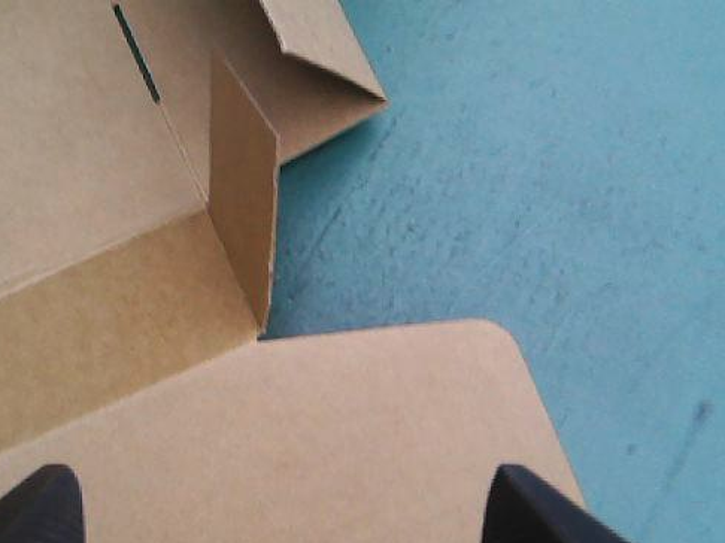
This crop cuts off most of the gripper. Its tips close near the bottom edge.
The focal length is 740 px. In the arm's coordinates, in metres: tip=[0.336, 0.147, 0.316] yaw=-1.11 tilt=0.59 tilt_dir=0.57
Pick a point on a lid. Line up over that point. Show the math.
Lid: pixel (288, 448)
Spot straight below the gripper: (305, 501)
Offset right in the picture ≈ -0.009 m
Offset up in the picture ≈ 0.025 m
Picture right, in the arm's axes = (cos(yaw), sin(yaw)) = (cos(-1.11), sin(-1.11)) = (0.445, -0.896)
Picture up, in the arm's axes = (-sin(yaw), cos(yaw)) = (0.896, 0.445)
Move = offset right × picture right + offset up × picture up = -0.009 × (0.445, -0.896) + 0.025 × (0.896, 0.445) = (0.018, 0.019) m
New position = tip + move = (0.336, 0.147) + (0.018, 0.019) = (0.354, 0.166) m
Distance to move = √(0.018² + 0.019²) = 0.026 m
Lined up before the move (within 0.02 m)? 0.026 ≥ 0.02, so no
